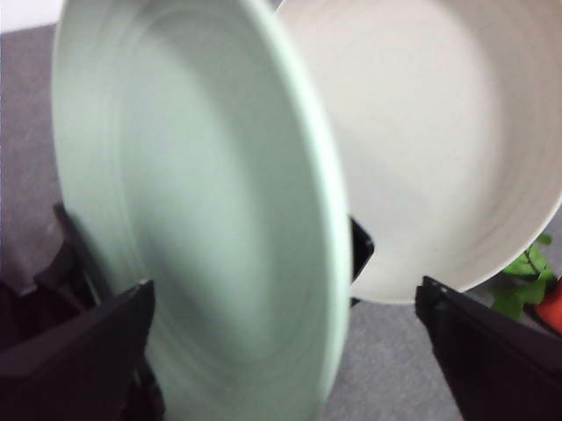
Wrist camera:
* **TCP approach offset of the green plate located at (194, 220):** 1.4 inches
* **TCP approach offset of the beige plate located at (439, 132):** 4.0 inches
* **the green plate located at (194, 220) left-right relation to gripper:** Left
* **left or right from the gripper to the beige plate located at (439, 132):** Right
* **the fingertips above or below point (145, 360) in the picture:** Above
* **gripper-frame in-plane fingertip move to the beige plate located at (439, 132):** Right 3.2 inches / up 1.4 inches
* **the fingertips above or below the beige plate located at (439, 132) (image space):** Below
